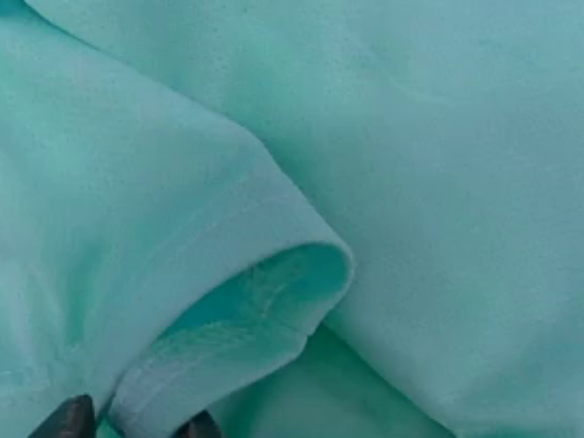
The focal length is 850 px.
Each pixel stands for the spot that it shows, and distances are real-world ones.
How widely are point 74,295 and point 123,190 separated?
0.074 ft

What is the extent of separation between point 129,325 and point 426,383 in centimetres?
5.8

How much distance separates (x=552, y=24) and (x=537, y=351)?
0.065 meters

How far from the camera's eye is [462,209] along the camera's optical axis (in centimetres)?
17.1

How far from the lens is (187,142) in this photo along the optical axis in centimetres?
15.7

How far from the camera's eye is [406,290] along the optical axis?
16.7 cm

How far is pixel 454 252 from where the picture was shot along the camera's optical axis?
169 millimetres

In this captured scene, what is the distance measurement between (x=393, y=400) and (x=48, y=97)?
9.1 cm

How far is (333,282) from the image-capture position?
15.9cm

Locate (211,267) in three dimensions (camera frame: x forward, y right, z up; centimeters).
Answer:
(14.9, -1.4, -0.9)

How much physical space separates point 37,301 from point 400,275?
70mm

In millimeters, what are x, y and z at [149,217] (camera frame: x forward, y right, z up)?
(158, -27, 0)

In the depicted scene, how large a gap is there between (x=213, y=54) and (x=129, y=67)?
0.057 ft

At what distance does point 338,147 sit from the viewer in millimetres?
169

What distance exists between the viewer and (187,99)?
16.1 centimetres

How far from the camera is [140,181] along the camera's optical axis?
157mm

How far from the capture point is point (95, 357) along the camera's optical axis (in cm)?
15.5

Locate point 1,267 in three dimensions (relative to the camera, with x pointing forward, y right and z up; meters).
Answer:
(0.157, -0.056, -0.009)
